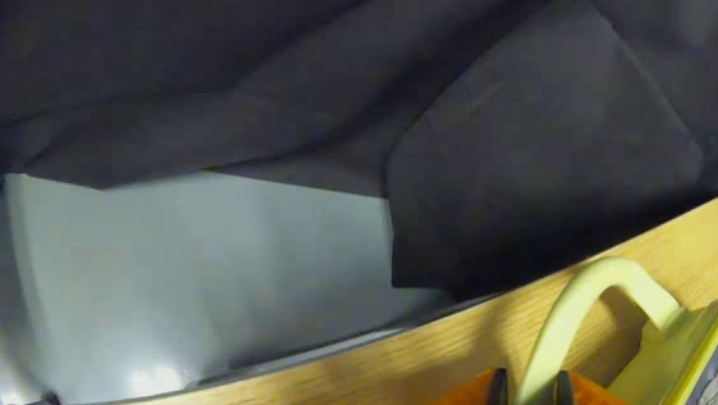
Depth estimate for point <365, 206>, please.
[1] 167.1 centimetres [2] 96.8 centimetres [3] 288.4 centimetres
2
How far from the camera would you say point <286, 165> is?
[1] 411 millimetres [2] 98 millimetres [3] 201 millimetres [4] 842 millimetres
4
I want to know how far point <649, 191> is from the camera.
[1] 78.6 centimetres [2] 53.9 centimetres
2
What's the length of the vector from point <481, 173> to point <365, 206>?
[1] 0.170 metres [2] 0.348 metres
2
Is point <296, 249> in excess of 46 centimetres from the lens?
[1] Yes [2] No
1
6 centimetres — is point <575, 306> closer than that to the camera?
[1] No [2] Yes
1
